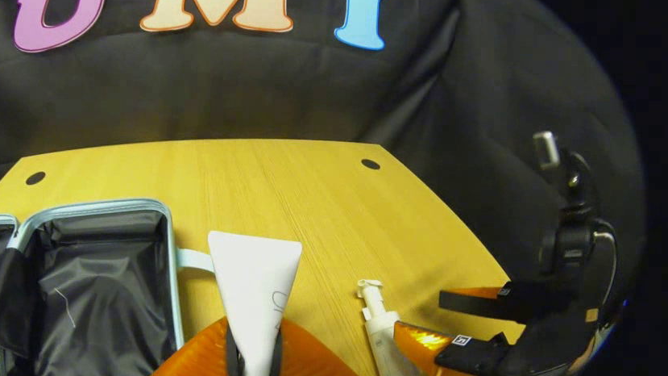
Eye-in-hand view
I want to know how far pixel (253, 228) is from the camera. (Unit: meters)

approx. 0.386 meters

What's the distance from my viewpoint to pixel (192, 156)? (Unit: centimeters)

approx. 52.5 centimeters

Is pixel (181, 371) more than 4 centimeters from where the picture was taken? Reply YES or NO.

YES

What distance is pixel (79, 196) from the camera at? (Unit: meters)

approx. 0.302 meters

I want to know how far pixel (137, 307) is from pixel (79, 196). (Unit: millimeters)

approx. 308 millimeters

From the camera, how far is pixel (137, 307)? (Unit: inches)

approx. 7.7 inches

